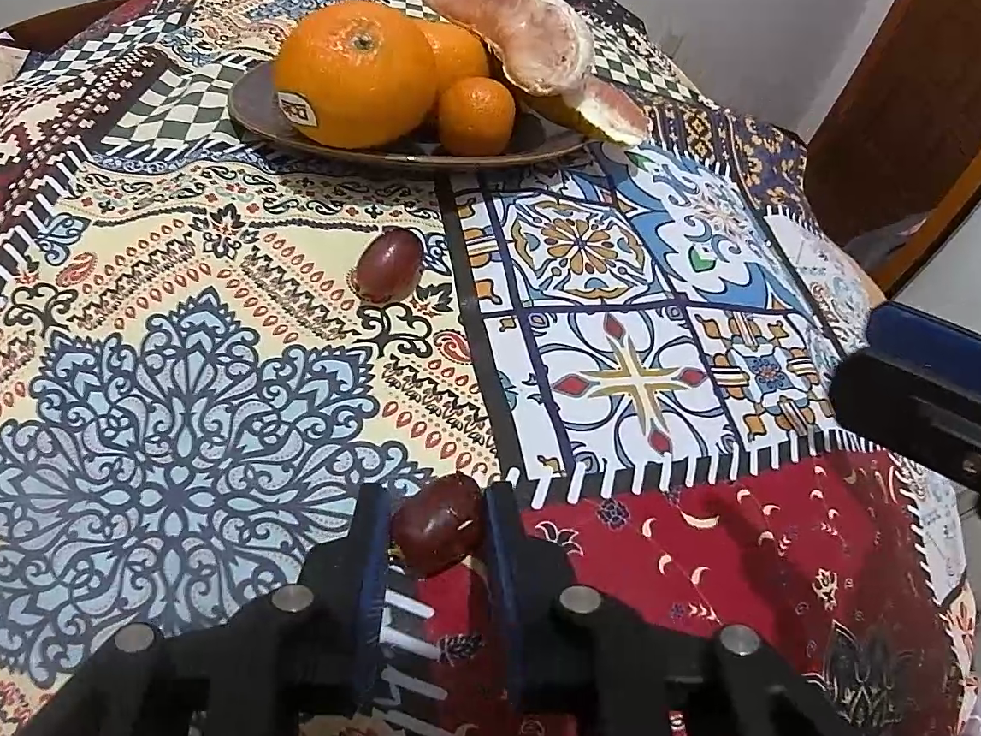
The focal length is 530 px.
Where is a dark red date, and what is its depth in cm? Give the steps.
Position in the image: (436, 526)
Edge pixels: (421, 487), (460, 561)
Size in the image = sqrt((460 - 421)^2 + (561 - 487)^2) = 84 px
True size ≈ 1.9 cm
Distance from the camera = focal length * true size / size in the image = 530 * 1.9 / 84 = 12.0 cm
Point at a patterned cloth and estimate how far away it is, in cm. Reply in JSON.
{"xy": [75, 376], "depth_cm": 13.2}
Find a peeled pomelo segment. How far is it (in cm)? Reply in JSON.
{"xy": [531, 28], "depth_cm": 20.0}
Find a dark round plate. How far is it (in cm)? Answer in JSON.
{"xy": [251, 117], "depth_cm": 20.5}
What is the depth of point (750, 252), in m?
0.226
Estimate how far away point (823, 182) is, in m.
1.624
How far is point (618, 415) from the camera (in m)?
0.158
